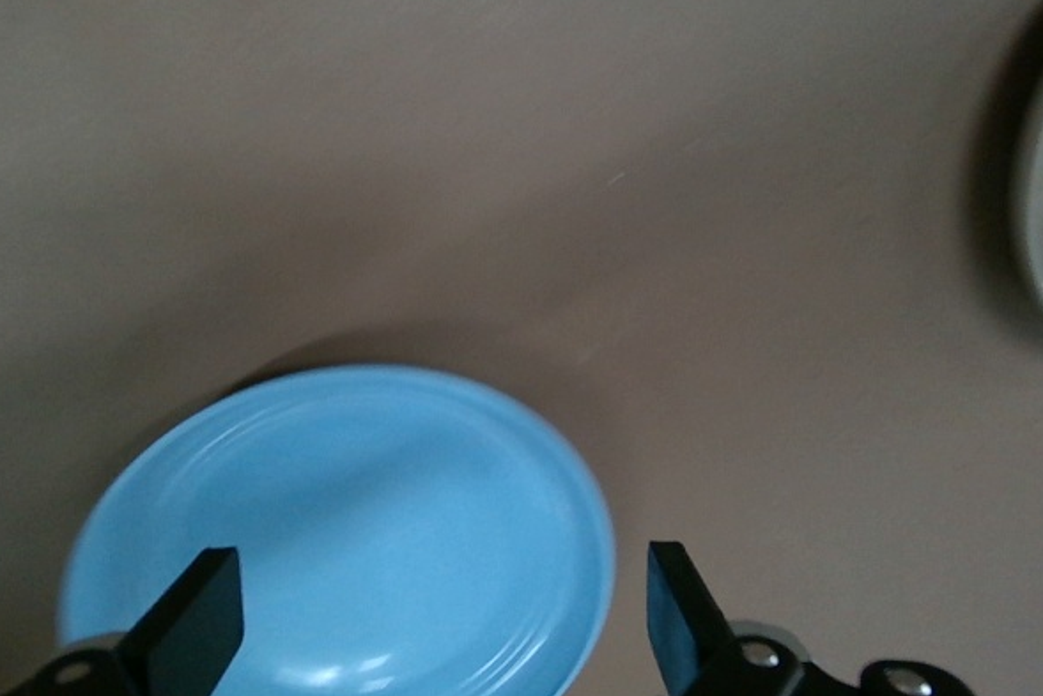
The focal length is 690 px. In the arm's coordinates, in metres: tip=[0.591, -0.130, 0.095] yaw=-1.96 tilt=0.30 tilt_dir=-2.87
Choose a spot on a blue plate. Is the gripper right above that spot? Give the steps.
Blue plate: pixel (422, 532)
Spot straight below the gripper: (416, 397)
Offset right in the image ≈ -0.001 m
Offset up in the image ≈ -0.064 m
Image right, in the arm's axes = (cos(yaw), sin(yaw)) = (cos(-1.96), sin(-1.96)) = (-0.379, -0.925)
Image up, in the arm's axes = (-sin(yaw), cos(yaw)) = (0.925, -0.379)
Move = offset right × image right + offset up × image up = -0.001 × (-0.379, -0.925) + (-0.064) × (0.925, -0.379) = (-0.059, 0.025) m
Goal = tip + move = (0.591, -0.130) + (-0.059, 0.025) = (0.532, -0.105) m
Length of the move = √((-0.059)² + 0.025²) = 0.064 m
Lined up (within 0.02 m)? 0.064 ≥ 0.02, so no
